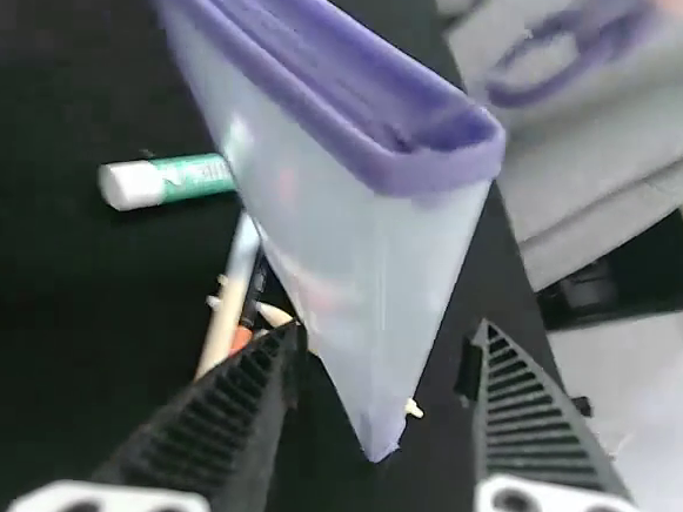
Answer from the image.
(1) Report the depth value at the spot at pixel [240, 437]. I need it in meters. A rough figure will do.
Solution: 0.10m
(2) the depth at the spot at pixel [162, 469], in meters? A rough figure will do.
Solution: 0.09m
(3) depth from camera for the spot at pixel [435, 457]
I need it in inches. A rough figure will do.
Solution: 15in
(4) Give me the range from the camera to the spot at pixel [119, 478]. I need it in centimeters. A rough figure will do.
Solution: 8cm
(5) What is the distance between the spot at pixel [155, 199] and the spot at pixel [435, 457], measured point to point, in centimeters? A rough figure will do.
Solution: 25cm
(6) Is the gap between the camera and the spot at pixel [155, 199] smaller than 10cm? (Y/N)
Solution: N
